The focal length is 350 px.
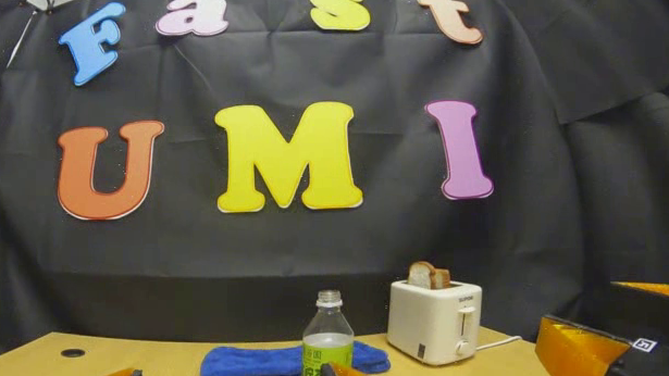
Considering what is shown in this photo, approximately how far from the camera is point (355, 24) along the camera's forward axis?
95.1 centimetres

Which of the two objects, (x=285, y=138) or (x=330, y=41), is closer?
(x=285, y=138)

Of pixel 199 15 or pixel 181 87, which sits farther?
pixel 199 15

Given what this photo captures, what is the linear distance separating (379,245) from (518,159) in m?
0.501

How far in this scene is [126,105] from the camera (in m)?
0.799

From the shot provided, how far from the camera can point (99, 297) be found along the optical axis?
0.639 meters

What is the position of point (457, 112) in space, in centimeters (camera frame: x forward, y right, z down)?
(87.6, 33.9, -23.0)

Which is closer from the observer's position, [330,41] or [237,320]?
[237,320]

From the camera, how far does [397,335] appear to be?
65.3 centimetres

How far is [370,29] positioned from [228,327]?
3.274ft

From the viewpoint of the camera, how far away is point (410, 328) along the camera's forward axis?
1.991 feet

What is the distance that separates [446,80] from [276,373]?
2.959 ft

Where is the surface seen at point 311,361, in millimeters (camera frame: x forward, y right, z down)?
(331, -14, 208)

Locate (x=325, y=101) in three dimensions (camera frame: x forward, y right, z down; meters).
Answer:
(0.864, -0.012, -0.248)

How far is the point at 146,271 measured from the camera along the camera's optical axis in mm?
678

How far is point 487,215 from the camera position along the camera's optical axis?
33.41 inches

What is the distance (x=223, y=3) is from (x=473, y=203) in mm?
974

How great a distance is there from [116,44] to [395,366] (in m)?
1.210

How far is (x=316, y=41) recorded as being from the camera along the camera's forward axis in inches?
36.03

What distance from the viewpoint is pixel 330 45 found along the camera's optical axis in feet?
3.005

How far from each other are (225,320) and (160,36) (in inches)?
36.68
